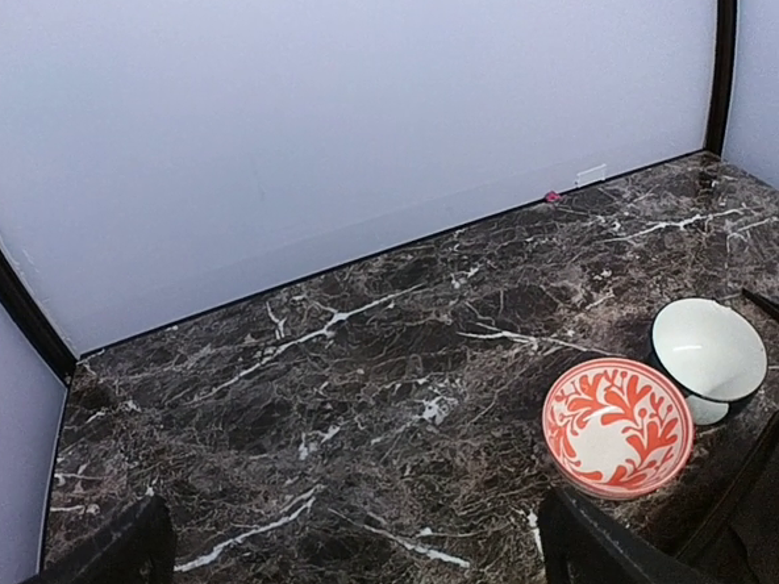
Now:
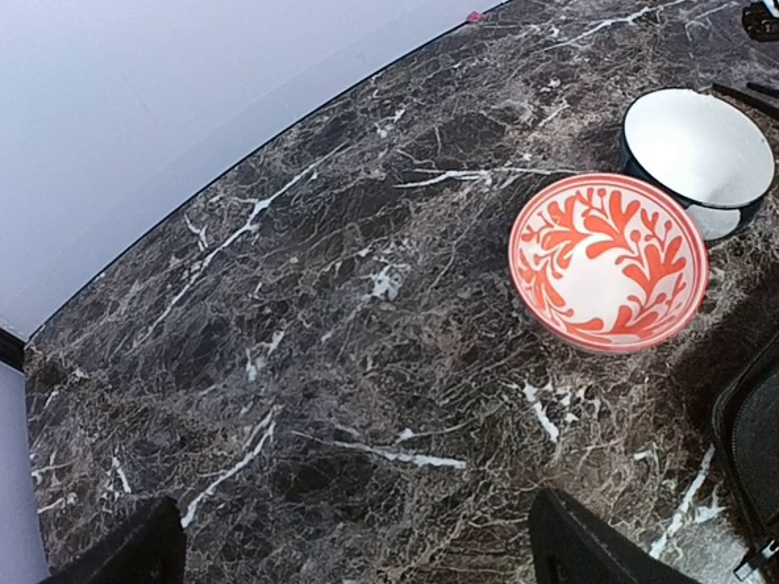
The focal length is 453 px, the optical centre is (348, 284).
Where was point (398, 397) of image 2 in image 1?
[425, 502]
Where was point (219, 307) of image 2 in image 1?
[284, 391]
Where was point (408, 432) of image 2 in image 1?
[428, 530]
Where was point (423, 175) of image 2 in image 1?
[482, 329]
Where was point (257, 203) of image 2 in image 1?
[336, 313]
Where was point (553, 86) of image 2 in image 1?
[604, 275]
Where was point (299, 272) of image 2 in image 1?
[363, 383]
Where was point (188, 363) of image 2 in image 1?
[245, 429]
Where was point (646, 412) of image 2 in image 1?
hidden
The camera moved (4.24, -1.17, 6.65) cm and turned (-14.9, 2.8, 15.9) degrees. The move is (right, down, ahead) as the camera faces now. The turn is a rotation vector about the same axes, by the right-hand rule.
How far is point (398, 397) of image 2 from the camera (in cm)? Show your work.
Match in image 1: (425, 502)
Lens distortion: too large to triangulate
Estimated depth: about 27.8 cm
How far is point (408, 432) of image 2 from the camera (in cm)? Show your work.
Match in image 1: (428, 530)
Lens distortion: too large to triangulate
Estimated depth: about 26.4 cm
